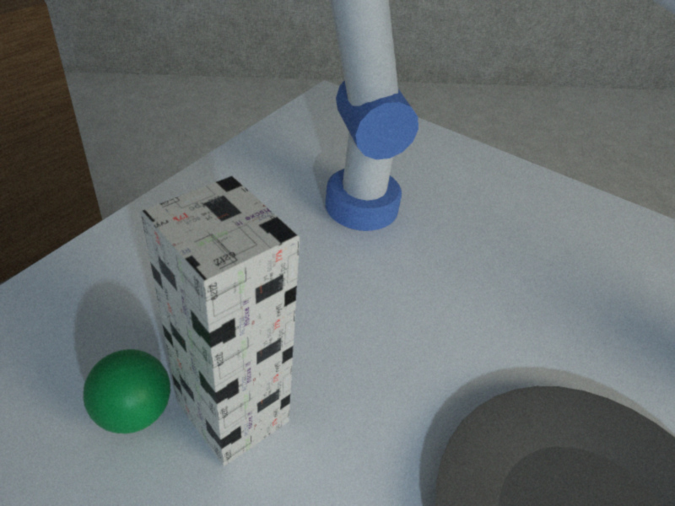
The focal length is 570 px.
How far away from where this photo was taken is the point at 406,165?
78.7 cm

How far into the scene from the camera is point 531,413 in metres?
0.51

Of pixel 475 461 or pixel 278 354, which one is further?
pixel 475 461

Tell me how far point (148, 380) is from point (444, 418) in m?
0.26

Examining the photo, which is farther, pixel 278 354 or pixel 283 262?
pixel 278 354

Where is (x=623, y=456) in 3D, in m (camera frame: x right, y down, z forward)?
(0.245, 0.175, 0.490)

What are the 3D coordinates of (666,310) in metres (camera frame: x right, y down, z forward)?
(0.363, 0.064, 0.631)

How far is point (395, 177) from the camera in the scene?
765mm

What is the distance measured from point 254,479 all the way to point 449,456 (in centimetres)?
15.8

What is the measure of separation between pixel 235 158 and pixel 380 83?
10.71 inches

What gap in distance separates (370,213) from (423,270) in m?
0.09

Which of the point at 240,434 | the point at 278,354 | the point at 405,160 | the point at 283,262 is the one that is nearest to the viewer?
the point at 283,262

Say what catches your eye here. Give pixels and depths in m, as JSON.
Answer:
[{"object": "ball", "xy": [126, 391], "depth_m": 0.433}, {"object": "box", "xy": [226, 310], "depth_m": 0.338}]

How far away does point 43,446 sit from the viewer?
1.504ft

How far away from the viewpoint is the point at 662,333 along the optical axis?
0.61 m

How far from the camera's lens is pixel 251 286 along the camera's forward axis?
0.34 metres

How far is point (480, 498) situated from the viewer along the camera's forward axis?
45.0cm

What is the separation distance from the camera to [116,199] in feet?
6.83
